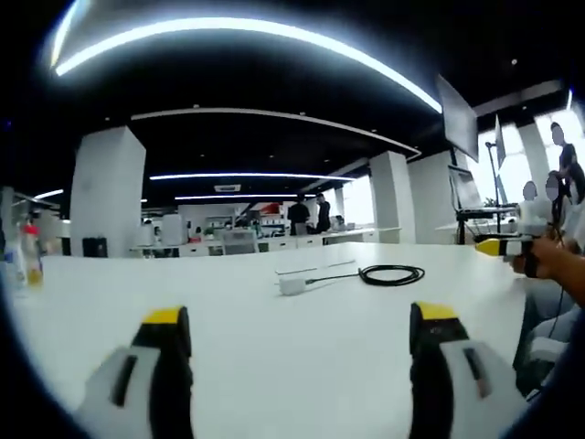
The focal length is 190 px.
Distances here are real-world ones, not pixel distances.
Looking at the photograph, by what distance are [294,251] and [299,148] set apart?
370.2 cm

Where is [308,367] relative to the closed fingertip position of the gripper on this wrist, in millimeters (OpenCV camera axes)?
(14, 94, 23)

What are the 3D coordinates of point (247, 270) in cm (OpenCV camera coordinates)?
(-17.4, 18.0, 64.7)

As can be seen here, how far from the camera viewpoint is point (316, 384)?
0.120 meters

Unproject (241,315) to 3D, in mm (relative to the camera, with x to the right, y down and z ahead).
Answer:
(-90, 158, 280)

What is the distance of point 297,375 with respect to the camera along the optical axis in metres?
0.135

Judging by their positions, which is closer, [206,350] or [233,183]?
[206,350]

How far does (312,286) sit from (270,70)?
2629 millimetres

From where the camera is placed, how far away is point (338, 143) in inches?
164.94

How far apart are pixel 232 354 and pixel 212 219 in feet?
19.346

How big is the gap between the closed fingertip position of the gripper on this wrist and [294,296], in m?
0.262

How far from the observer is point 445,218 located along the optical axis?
398.8 centimetres

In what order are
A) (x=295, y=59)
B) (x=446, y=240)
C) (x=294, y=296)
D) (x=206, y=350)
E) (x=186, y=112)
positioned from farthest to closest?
(x=446, y=240) → (x=186, y=112) → (x=295, y=59) → (x=294, y=296) → (x=206, y=350)

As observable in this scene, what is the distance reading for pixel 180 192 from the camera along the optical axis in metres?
5.203

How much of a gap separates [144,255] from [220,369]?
9.974 ft

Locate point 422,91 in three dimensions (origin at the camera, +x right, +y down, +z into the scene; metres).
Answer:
(1.782, -1.797, 1.829)

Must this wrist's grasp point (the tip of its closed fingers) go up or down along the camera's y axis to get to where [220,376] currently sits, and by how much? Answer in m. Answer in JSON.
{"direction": "down", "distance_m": 0.099}

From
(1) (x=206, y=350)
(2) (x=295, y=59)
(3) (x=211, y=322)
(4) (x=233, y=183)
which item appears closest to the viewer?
(1) (x=206, y=350)

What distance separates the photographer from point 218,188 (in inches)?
213.87

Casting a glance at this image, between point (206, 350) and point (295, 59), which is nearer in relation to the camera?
point (206, 350)

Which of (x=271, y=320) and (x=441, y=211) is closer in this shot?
(x=271, y=320)

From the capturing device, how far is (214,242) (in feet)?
8.032

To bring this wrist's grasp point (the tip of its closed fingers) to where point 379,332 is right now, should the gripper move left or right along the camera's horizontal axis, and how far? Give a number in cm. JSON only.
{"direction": "right", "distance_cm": 10.5}

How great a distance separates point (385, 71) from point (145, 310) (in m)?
2.695

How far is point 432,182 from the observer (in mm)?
4363

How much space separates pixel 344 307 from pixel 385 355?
144mm

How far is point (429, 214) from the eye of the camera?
4.506 metres
